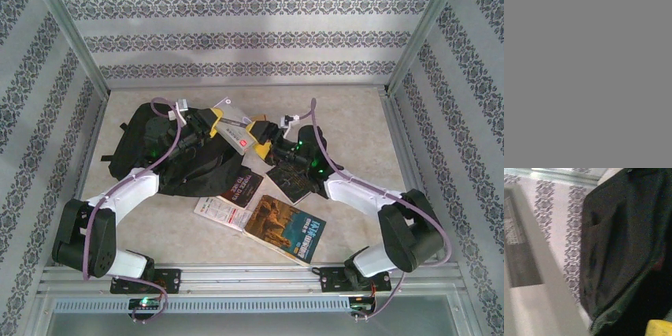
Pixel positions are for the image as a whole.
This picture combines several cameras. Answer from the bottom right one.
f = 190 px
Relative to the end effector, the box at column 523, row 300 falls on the left.
